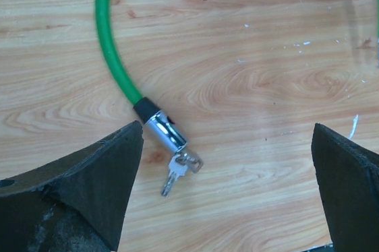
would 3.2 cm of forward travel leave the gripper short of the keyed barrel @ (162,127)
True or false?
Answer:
true
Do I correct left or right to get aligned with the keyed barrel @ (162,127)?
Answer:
It's left for the keyed barrel @ (162,127).
